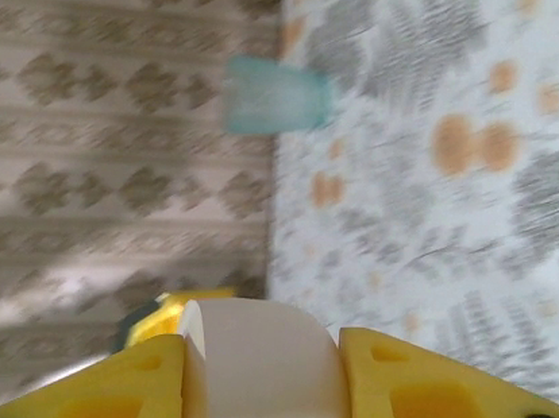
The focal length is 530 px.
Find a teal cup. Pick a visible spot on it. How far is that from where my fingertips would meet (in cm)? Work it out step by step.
Where the fingertips would meet: at (263, 360), depth ≈ 9.3 cm
Teal cup: at (272, 99), depth ≈ 50.1 cm
Ahead = object depth − fingertip depth = 50.1 − 9.3 = 40.8 cm
Right of the fingertips ≈ 1.4 cm
Down from the fingertips ≈ -9.3 cm
Total distance = √(ahead² + right² + down²) = √(40.8² + 1.4² + (-9.3)²) = 41.9 cm
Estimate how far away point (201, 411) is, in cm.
7.1
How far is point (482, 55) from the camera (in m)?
0.314
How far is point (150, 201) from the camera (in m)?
0.724
